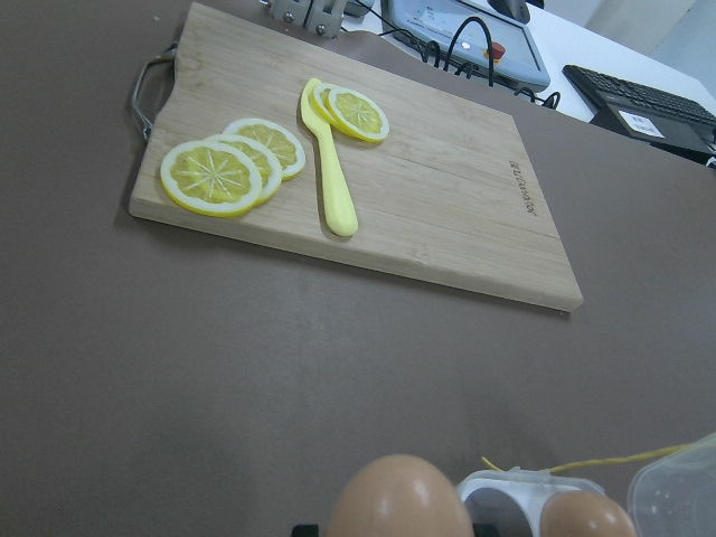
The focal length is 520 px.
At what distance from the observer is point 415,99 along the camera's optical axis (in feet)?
1.610

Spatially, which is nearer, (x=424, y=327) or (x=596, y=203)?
(x=424, y=327)

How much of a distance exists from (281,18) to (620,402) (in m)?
0.446

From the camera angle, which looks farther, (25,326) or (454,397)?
(454,397)

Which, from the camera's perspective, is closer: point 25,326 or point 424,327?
point 25,326

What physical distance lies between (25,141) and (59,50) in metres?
0.098

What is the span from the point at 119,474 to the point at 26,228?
14.1 cm

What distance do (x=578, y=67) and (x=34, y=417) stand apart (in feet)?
3.634

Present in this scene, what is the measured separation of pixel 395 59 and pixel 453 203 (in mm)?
221

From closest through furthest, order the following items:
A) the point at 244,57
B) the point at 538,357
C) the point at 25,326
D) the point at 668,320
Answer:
the point at 25,326 → the point at 538,357 → the point at 244,57 → the point at 668,320

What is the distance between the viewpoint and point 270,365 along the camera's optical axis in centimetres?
28.2

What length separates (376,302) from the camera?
1.112 feet

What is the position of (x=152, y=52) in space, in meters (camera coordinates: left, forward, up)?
(0.160, 0.405, 0.171)

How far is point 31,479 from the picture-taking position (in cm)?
20.9

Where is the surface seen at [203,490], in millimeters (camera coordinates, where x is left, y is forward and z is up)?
(69, 232, -98)

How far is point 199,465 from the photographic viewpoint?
237mm

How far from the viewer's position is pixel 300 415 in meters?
0.271

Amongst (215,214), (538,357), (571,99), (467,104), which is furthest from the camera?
(571,99)

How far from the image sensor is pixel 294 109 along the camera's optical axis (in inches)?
15.90

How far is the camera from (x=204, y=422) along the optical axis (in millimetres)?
250

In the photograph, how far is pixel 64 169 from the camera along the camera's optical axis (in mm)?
305

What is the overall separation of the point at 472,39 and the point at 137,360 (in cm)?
82.1

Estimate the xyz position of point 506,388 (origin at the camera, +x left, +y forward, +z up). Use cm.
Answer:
(-9.6, 33.9, -7.6)
